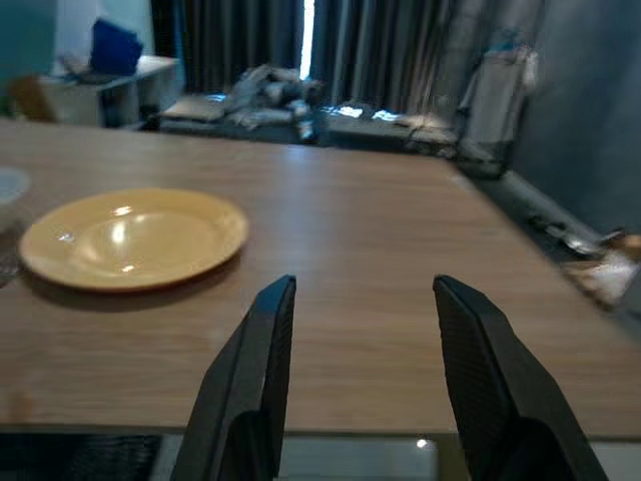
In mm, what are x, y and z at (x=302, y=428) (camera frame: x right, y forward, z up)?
(-11, 259, -121)

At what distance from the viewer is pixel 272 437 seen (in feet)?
0.229

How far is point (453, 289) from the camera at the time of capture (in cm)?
9.1

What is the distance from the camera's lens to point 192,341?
1.033 feet

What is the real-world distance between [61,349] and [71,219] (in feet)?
0.630

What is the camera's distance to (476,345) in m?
0.078

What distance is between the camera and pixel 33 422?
24.7 cm

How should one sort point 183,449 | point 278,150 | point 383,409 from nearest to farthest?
point 183,449
point 383,409
point 278,150

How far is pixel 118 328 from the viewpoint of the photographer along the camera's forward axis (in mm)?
319

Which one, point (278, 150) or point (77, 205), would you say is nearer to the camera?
point (77, 205)

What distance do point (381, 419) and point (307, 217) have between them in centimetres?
30.3

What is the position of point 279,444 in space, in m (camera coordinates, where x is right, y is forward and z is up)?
(-0.007, 0.075, -0.038)

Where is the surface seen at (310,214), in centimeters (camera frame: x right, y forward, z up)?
(-1.3, 53.7, 3.0)

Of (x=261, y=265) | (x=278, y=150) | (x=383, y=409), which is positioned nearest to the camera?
(x=383, y=409)

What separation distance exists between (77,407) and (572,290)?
0.472 meters

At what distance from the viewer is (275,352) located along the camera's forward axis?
0.253ft

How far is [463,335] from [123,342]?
29.1cm

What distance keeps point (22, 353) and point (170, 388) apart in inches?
4.52

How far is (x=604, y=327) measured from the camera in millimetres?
391

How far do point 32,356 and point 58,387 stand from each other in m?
0.041

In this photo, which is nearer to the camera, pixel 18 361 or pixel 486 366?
pixel 486 366

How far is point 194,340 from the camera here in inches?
12.44

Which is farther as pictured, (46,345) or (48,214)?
(48,214)
